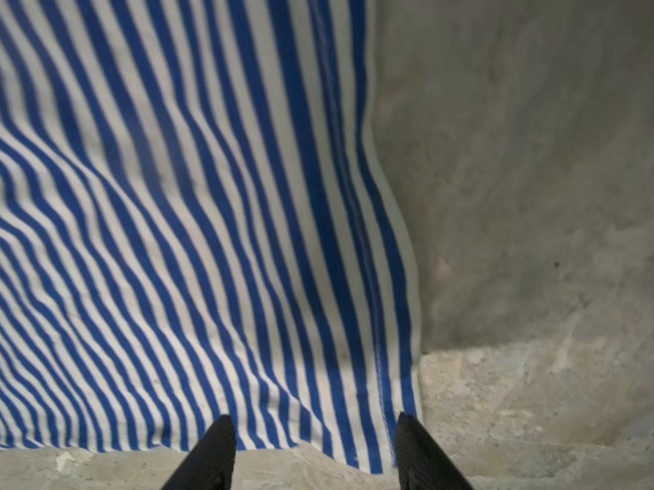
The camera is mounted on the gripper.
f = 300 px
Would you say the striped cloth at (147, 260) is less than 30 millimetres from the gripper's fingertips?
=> No
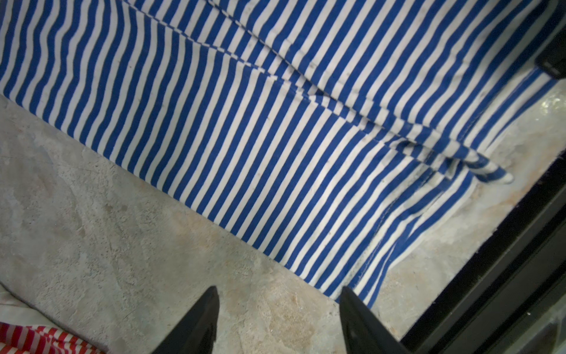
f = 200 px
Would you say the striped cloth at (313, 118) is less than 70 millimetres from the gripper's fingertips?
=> No
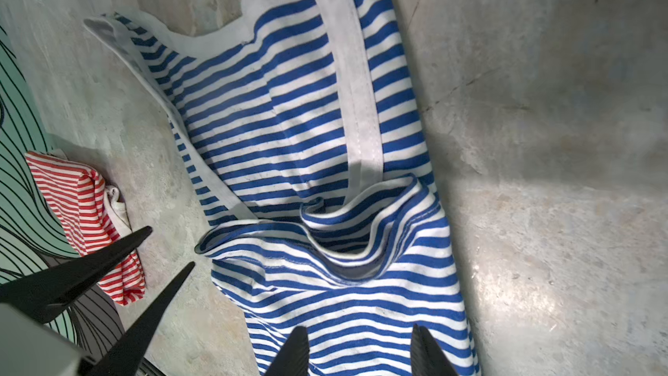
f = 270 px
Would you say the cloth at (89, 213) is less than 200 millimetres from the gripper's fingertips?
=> No
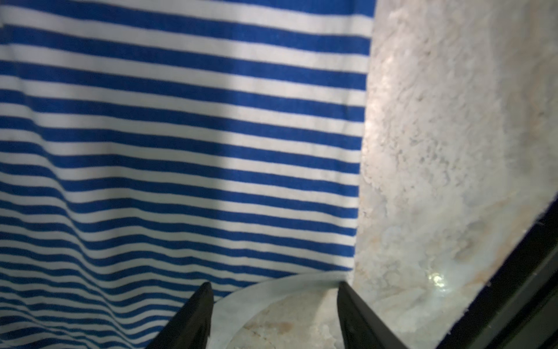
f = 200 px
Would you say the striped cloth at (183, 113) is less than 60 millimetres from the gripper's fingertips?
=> No
